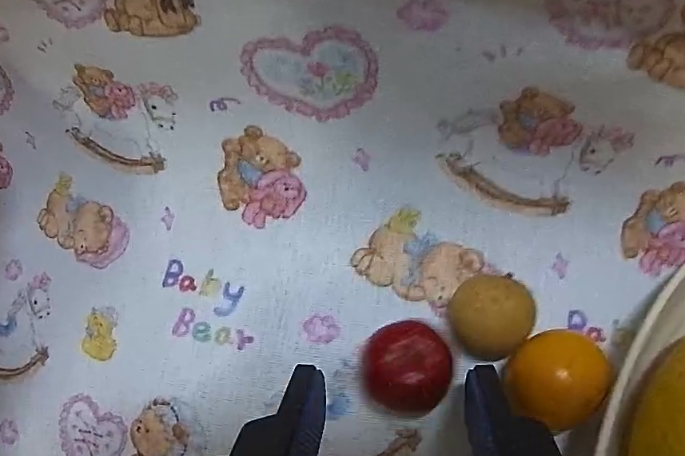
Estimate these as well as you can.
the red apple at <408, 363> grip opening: 2cm
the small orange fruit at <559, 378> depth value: 11cm
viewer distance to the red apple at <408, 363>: 12cm
